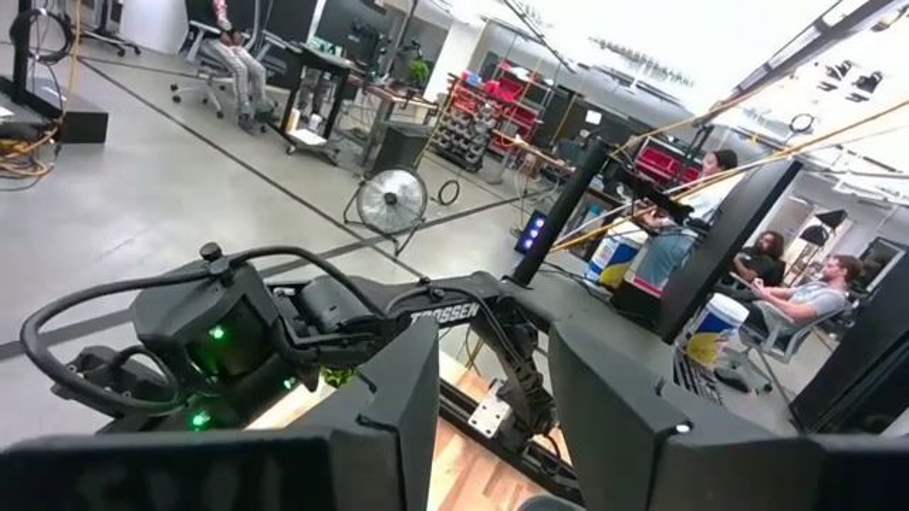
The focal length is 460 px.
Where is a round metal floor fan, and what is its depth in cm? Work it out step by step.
Position in the image: (392, 198)
Opposite edges: (357, 202), (426, 202)
Span in the image = 426 - 357 = 69 px
Physical span ≈ 52.8 cm
Depth = focal length · physical span / span in the image = 460 · 52.8 / 69 = 352.0 cm
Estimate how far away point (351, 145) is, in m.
5.129
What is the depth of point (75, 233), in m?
2.180
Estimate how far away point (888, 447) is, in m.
0.037
